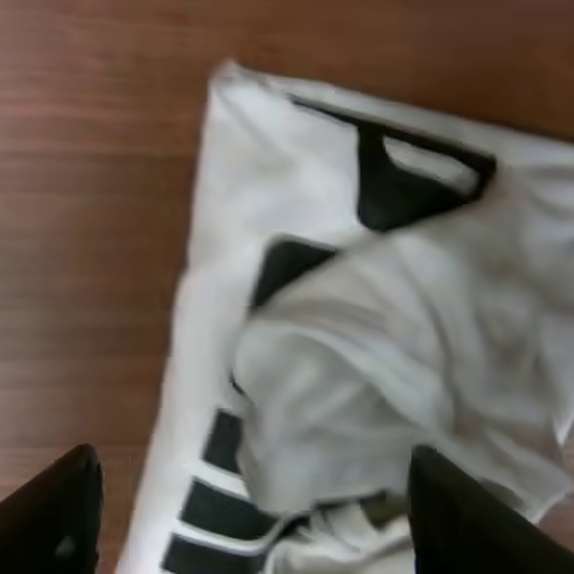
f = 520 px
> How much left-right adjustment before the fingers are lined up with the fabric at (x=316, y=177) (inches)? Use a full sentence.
The left/right gap between the gripper fingers and the fabric at (x=316, y=177) measures 0.7 inches right.
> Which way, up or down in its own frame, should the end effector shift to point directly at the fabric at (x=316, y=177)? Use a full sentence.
In the gripper's frame, the vertical direction toward the fabric at (x=316, y=177) is up.
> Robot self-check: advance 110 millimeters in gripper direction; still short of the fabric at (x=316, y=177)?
No
